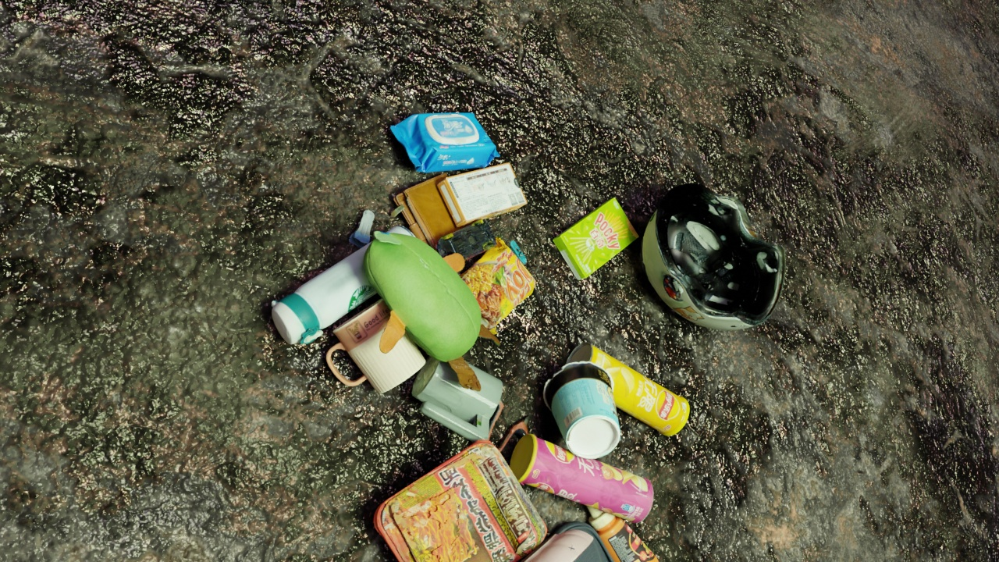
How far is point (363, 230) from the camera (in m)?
1.026
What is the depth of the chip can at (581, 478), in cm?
105.7
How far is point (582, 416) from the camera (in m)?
1.009
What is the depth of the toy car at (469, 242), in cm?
107.4
